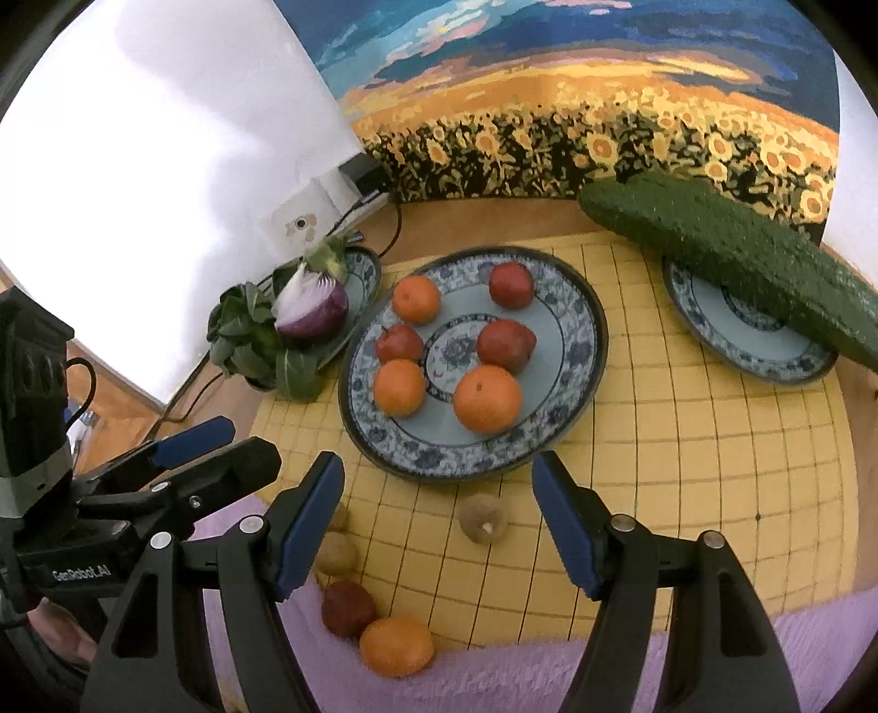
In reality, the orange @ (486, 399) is 3.3 cm wide.
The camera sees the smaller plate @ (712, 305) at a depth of 15.9 cm.
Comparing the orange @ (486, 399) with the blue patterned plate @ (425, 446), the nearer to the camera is the orange.
